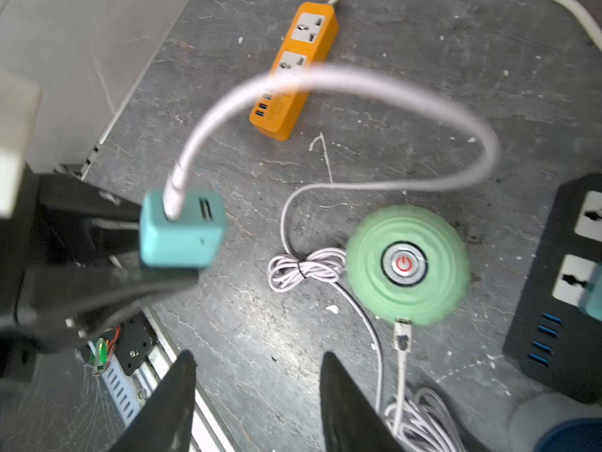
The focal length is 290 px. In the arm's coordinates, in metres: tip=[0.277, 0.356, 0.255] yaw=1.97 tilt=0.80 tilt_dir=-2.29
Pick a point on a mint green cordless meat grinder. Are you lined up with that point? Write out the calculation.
Mint green cordless meat grinder: pixel (408, 265)
Spot straight below the gripper: (353, 302)
Offset right in the picture ~ 0.052 m
Offset up in the picture ~ 0.033 m
Picture right, in the arm's axes = (cos(yaw), sin(yaw)) = (cos(1.97), sin(1.97)) = (-0.389, 0.921)
Picture up, in the arm's axes = (-sin(yaw), cos(yaw)) = (-0.921, -0.389)
Move = offset right * picture right + offset up * picture up = 0.052 * (-0.389, 0.921) + 0.033 * (-0.921, -0.389) = (-0.051, 0.035) m
Goal = tip + move = (0.277, 0.356) + (-0.051, 0.035) = (0.226, 0.391) m
Distance to move = sqrt((-0.051)**2 + 0.035**2) = 0.062 m
Lined up (within 0.02 m)? 0.062 >= 0.02, so no
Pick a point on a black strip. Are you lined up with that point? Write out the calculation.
Black strip: pixel (566, 320)
Spot straight below the gripper: (353, 302)
Offset right in the picture ~ 0.158 m
Offset up in the picture ~ -0.003 m
Picture right, in the arm's axes = (cos(yaw), sin(yaw)) = (cos(1.97), sin(1.97)) = (-0.389, 0.921)
Picture up, in the arm's axes = (-sin(yaw), cos(yaw)) = (-0.921, -0.389)
Move = offset right * picture right + offset up * picture up = 0.158 * (-0.389, 0.921) + (-0.003) * (-0.921, -0.389) = (-0.059, 0.147) m
Goal = tip + move = (0.277, 0.356) + (-0.059, 0.147) = (0.218, 0.503) m
Distance to move = sqrt((-0.059)**2 + 0.147**2) = 0.158 m
Lined up (within 0.02 m)? 0.158 >= 0.02, so no
